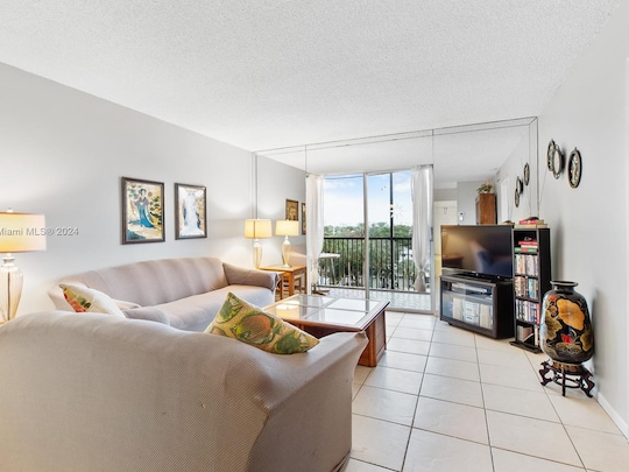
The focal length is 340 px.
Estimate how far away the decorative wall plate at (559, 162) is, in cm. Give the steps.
Edge pixels: (558, 146), (558, 178)
True span ≈ 28.4 cm
Span in the image = 178 − 146 = 32 px
Depth = focal length × true span ÷ span in the image = 340 × 28.4 ÷ 32 = 301.8 cm
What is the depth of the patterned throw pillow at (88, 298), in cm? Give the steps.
Edge pixels: (59, 285), (124, 317)
True span ≈ 39.2 cm
Span in the image = √((124 − 59)² + (317 − 285)²) = 72 px
Depth = focal length × true span ÷ span in the image = 340 × 39.2 ÷ 72 = 185.1 cm
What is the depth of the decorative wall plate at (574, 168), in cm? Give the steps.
Edge pixels: (574, 148), (574, 188)
True span ≈ 30.8 cm
Span in the image = 188 − 148 = 40 px
Depth = focal length × true span ÷ span in the image = 340 × 30.8 ÷ 40 = 261.8 cm
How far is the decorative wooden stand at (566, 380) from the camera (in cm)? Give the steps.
Edge pixels: (538, 374), (594, 382)
True span ≈ 40.0 cm
Span in the image = √((594 − 538)² + (382 − 374)²) = 57 px
Depth = focal length × true span ÷ span in the image = 340 × 40.0 ÷ 57 = 238.6 cm
